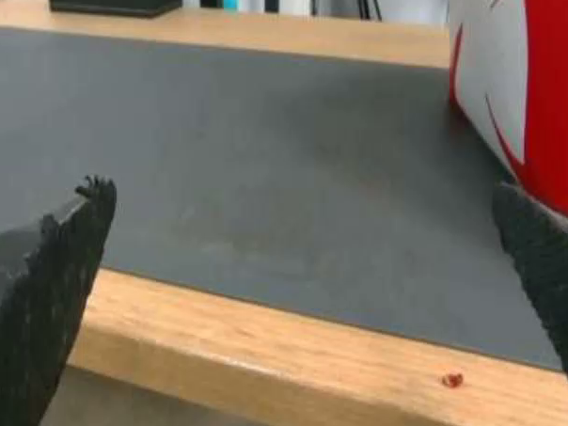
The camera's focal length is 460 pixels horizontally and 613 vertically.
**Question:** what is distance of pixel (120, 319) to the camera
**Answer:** Roughly 22 centimeters from the viewpoint.

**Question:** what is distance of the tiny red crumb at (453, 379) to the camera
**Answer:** Roughly 21 centimeters from the viewpoint.

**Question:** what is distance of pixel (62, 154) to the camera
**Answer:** Roughly 35 centimeters from the viewpoint.

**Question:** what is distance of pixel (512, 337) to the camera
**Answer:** Roughly 22 centimeters from the viewpoint.

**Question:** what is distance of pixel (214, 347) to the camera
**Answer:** Roughly 21 centimeters from the viewpoint.

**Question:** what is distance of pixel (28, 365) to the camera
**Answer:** Roughly 8 centimeters from the viewpoint.

